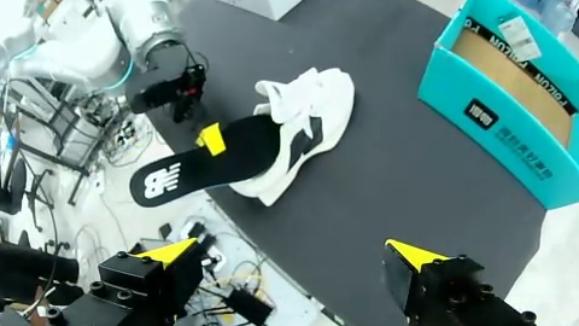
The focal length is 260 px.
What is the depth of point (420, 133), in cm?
44.0
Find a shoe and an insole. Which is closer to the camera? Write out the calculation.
Shoe: pixel (311, 108), depth ~ 41.1 cm
Insole: pixel (162, 182), depth ~ 29.8 cm
Comparison: 29.8 < 41.1
Answer: insole
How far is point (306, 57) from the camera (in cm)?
54.5
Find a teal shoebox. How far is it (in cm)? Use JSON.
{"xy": [499, 89], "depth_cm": 27.5}
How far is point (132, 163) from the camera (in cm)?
152.7
